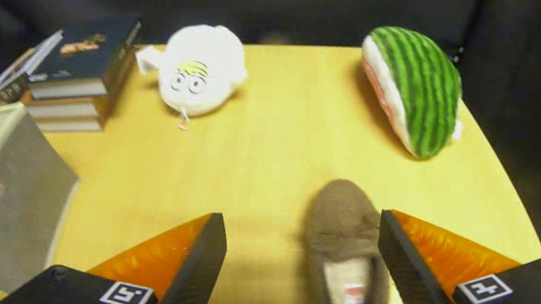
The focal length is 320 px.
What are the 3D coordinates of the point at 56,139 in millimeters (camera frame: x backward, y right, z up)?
(-488, -395, 1)

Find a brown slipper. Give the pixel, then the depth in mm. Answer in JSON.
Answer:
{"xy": [346, 270], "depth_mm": 291}

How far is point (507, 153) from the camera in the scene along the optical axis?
77.8cm

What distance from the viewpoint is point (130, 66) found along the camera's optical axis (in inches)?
24.42

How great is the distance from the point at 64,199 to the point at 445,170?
0.570 metres

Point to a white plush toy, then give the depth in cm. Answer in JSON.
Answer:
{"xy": [200, 68], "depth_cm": 48.7}

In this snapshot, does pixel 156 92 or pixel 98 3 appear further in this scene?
pixel 98 3

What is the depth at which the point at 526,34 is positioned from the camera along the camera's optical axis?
60.6cm

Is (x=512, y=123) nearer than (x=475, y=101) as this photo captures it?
Yes

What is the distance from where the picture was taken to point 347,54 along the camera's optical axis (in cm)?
63.8

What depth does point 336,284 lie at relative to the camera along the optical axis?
289 mm

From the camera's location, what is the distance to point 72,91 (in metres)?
0.436

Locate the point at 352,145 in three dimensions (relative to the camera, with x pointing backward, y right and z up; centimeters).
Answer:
(-47.7, 12.6, 0.9)

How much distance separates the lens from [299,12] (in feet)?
2.487

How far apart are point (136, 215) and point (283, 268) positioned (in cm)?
20.8

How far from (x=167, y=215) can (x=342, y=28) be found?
720mm

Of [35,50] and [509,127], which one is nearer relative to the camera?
[35,50]

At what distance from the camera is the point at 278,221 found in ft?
1.312

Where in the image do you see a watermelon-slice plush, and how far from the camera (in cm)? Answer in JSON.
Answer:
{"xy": [416, 88], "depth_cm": 41.2}

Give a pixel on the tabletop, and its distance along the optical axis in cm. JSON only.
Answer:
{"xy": [267, 155], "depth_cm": 47.7}

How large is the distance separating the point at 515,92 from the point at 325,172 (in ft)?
2.341
